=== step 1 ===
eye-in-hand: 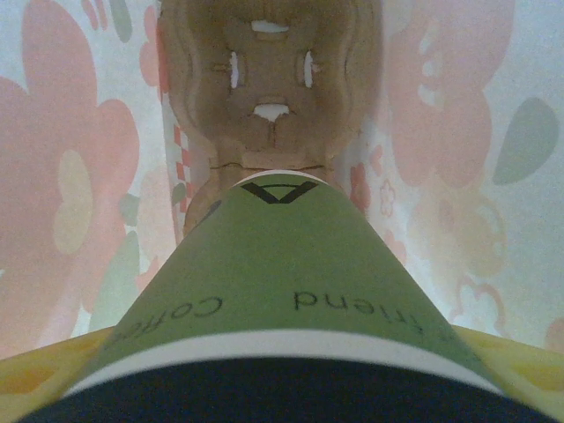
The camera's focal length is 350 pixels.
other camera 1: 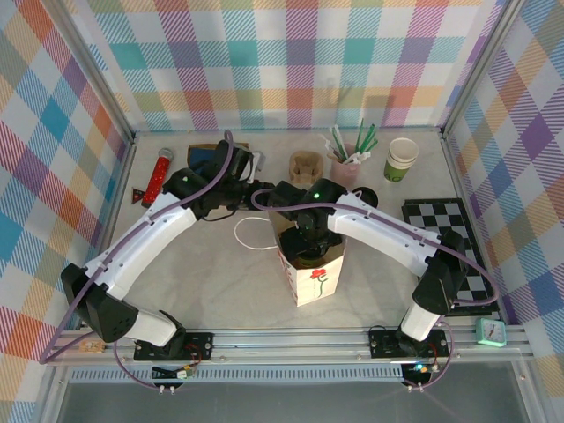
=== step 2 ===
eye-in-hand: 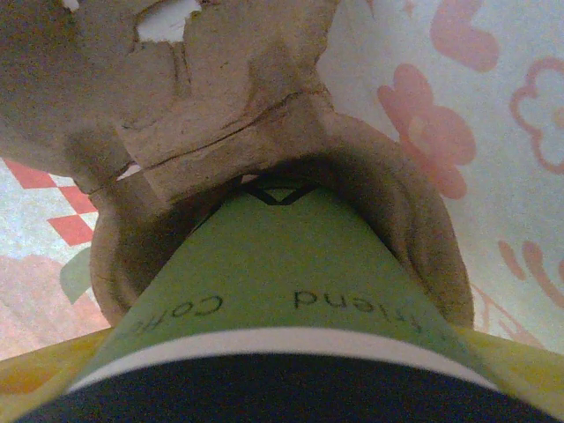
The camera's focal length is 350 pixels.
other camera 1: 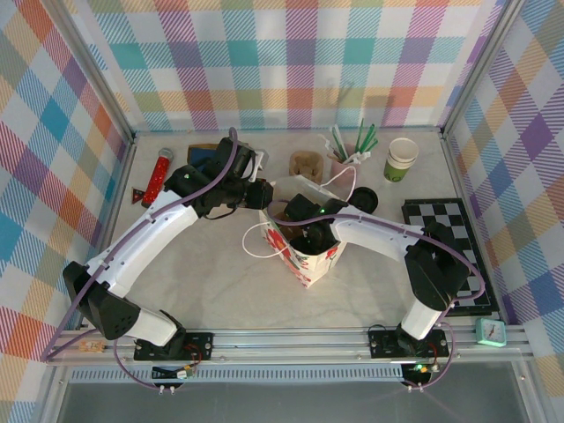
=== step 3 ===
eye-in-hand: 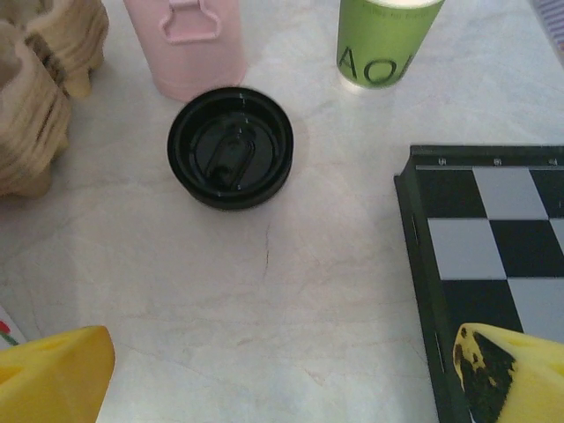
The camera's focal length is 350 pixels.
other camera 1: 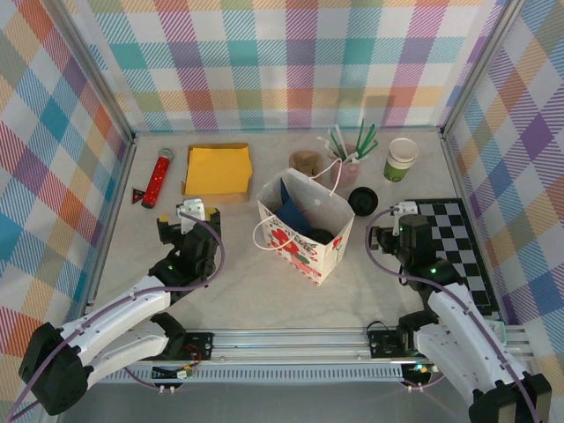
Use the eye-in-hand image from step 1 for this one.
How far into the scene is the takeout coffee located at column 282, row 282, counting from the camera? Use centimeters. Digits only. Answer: 6.1
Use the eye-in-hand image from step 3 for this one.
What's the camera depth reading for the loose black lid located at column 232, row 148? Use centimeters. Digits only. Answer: 26.4
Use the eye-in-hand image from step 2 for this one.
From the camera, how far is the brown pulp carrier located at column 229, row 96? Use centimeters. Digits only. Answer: 10.5
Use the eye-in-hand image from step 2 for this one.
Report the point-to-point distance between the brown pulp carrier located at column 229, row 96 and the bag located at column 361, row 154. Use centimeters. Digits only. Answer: 4.4
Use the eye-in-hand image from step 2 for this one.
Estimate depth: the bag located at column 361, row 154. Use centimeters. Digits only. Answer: 9.5
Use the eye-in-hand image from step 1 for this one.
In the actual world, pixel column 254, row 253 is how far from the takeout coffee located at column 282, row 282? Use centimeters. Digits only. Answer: 1.1
